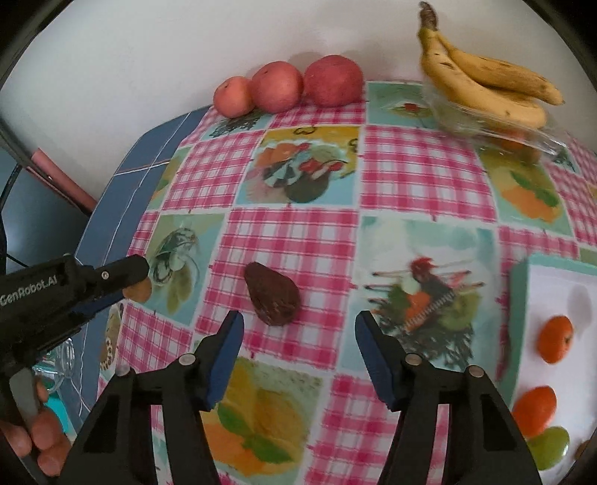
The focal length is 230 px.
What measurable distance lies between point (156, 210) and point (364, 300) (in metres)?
0.280

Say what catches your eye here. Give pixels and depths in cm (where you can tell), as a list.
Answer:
- dark reddish-brown avocado (272, 295): 14.3 cm
- clear plastic tray (496, 131)
- bench (295, 239): 18.5 cm

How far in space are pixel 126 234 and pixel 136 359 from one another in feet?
0.621

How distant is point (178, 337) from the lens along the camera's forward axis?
182mm

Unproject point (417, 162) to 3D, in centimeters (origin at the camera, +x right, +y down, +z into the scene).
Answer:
(11.1, -8.7, 17.8)

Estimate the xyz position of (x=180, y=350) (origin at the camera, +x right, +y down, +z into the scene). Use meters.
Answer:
(-0.107, 0.086, 0.177)

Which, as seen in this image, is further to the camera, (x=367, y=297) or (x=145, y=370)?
(x=145, y=370)

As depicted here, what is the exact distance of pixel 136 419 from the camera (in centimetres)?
4.7

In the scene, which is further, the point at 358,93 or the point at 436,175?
the point at 358,93

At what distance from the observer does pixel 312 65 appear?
21.3cm

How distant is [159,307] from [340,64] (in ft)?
1.122

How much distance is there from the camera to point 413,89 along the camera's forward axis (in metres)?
0.231

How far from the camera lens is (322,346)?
14.9 cm

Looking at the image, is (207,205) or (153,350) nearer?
(153,350)

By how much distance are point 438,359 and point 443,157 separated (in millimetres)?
178

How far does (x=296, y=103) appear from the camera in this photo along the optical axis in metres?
0.263

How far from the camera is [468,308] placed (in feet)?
0.416

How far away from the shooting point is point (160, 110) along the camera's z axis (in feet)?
1.285
